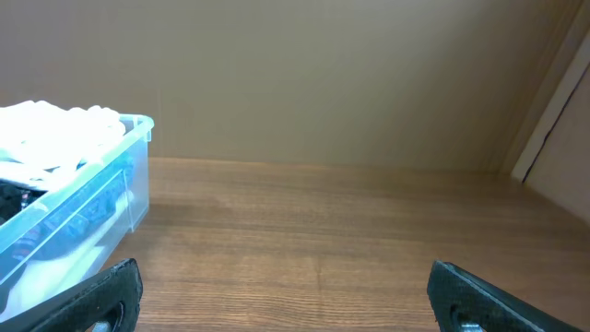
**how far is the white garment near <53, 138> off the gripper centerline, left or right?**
0.259 m to the left

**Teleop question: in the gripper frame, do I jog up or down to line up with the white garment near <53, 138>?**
down

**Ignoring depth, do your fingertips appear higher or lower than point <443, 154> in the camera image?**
lower

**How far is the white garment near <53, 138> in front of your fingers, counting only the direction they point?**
approximately 0.228 m

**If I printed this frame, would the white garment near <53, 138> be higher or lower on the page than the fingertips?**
higher

